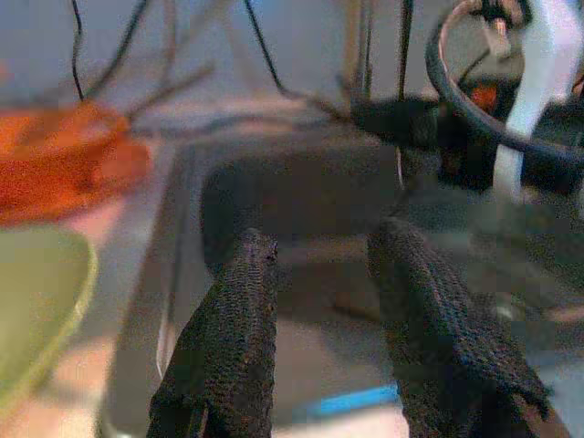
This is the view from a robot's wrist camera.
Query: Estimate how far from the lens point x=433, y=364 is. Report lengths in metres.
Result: Roughly 0.064 metres.
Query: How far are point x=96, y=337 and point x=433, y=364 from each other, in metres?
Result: Looks like 0.164 metres.
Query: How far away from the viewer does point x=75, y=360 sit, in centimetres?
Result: Point x=75, y=360 sits about 16.0 centimetres away.
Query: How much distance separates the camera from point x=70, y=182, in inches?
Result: The camera is 12.2 inches from point x=70, y=182.
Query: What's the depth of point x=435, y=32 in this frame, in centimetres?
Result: I'd say 15.6 centimetres.
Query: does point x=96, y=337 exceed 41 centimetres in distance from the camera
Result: no
